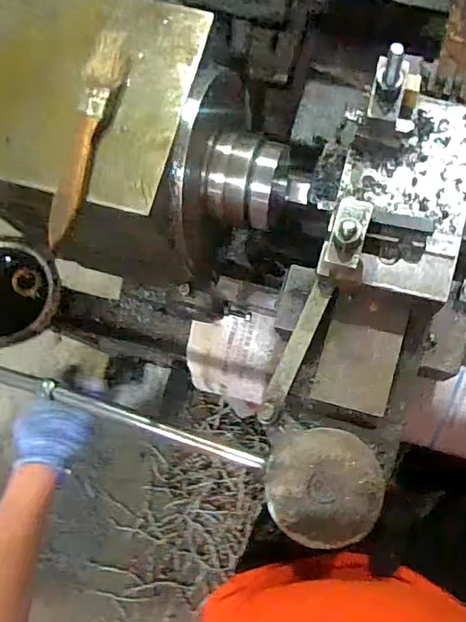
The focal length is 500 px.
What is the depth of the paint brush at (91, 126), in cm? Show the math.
Edge pixels: (121, 32), (48, 248)
True size parallel to the image plane ≈ 15.1 cm
Apparent size = √((121 − 48)² + (248 − 32)²) = 228 px
Distance from the camera = focal length × true size / apparent size = 500 × 15.1 / 228 = 33.1 cm
